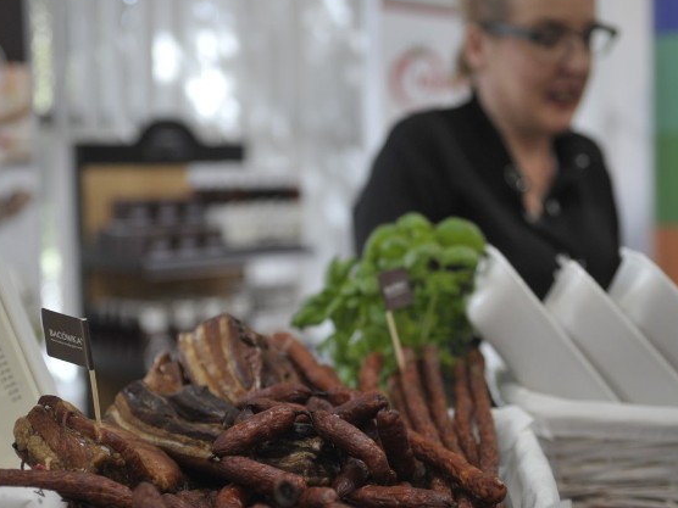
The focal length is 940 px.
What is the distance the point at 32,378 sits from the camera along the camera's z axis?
1.32 meters

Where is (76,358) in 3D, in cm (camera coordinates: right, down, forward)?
(-34, 13, 119)

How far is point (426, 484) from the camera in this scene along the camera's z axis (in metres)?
1.19

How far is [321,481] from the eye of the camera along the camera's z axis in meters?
1.10

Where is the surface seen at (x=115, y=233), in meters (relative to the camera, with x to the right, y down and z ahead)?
(-1.10, -0.10, 4.59)

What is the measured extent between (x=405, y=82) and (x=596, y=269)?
380 cm

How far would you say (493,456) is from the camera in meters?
1.33

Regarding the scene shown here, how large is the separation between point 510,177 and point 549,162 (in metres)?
0.23

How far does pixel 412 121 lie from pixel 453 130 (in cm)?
13

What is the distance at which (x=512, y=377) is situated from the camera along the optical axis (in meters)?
1.76

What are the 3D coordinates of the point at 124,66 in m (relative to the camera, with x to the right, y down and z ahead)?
(-1.26, -1.11, 5.55)

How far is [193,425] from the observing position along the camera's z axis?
1189 millimetres

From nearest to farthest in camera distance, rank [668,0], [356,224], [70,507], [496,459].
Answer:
[70,507]
[496,459]
[356,224]
[668,0]

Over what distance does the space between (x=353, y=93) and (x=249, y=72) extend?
98 centimetres

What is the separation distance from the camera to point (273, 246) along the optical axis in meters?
5.04

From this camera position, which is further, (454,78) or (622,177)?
(622,177)

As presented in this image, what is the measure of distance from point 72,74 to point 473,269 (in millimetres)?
4106

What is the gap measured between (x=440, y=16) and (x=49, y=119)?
9.02 feet

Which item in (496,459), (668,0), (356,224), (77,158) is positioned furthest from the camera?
(668,0)

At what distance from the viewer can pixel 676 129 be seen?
6.26 metres

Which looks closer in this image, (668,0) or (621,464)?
(621,464)

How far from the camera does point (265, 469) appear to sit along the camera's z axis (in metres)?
1.05
